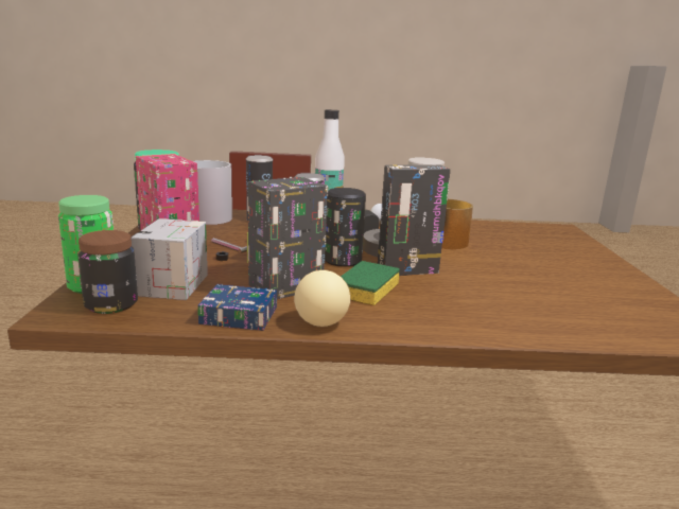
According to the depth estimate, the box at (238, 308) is 0.687 meters from the camera.
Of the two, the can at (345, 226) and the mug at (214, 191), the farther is the mug.
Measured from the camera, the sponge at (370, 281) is 0.795 meters away.
